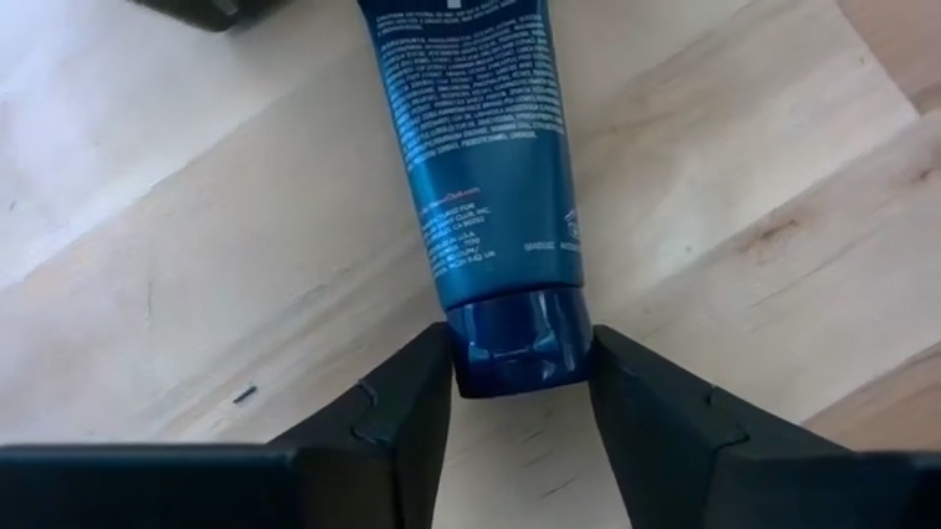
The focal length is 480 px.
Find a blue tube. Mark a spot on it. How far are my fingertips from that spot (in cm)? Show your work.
Where the fingertips would meet: at (517, 351), depth ≈ 11.0 cm
Blue tube: at (465, 56), depth ≈ 10.0 cm
Ahead = object depth − fingertip depth = 10.0 − 11.0 = -1.0 cm
Right of the fingertips ≈ -1.2 cm
Down from the fingertips ≈ -6.4 cm
Distance = √(ahead² + right² + down²) = √((-1.0)² + (-1.2)² + (-6.4)²) = 6.6 cm
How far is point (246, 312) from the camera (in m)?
0.124
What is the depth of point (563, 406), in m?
0.117
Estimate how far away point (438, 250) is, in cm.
10.0
